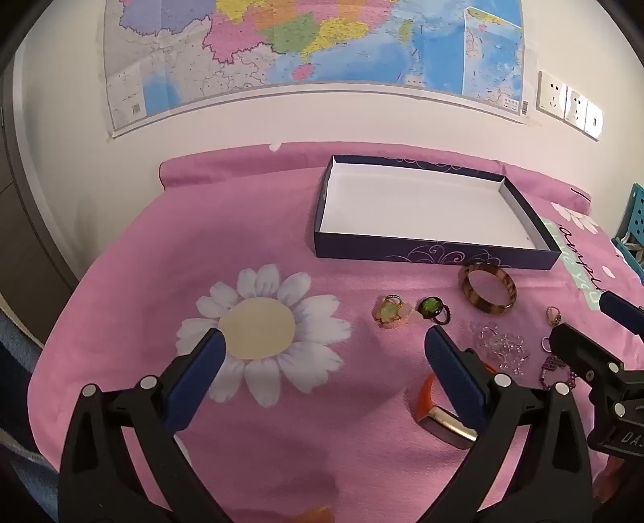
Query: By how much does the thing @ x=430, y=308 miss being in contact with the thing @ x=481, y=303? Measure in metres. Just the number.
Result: 0.026
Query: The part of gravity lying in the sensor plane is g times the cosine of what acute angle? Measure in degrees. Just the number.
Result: 44
